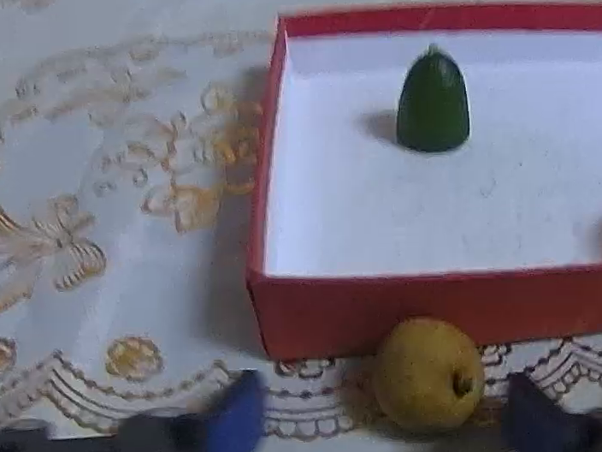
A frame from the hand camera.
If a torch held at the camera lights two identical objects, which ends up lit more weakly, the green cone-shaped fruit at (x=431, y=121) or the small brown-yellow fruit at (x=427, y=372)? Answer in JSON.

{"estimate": "the green cone-shaped fruit"}

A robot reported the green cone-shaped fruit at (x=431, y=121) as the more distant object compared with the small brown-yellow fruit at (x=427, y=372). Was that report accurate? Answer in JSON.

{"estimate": "yes"}

